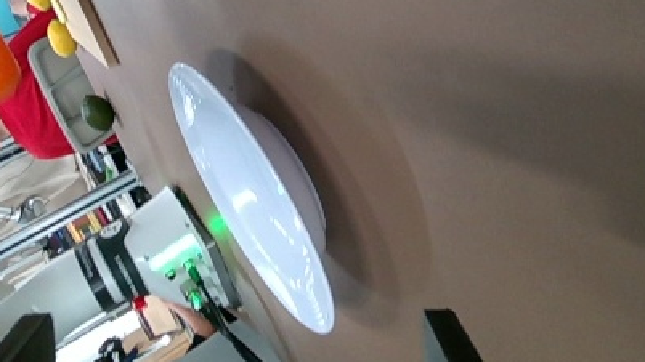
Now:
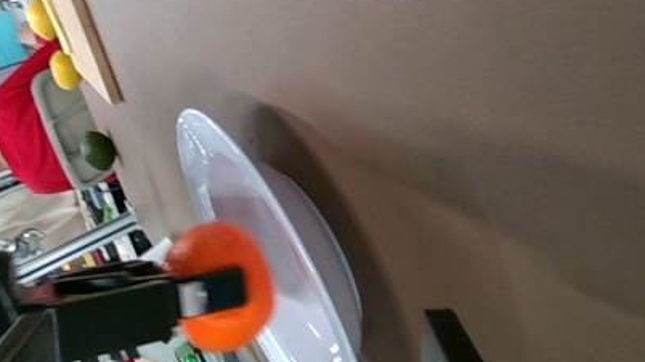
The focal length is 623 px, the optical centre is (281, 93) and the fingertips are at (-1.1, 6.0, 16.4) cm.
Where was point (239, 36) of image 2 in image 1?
[214, 1]
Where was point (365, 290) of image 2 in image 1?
[325, 202]
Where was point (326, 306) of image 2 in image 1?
[296, 220]
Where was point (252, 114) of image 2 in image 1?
[230, 65]
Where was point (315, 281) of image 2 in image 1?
[287, 201]
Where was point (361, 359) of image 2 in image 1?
[324, 256]
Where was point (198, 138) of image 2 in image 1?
[187, 89]
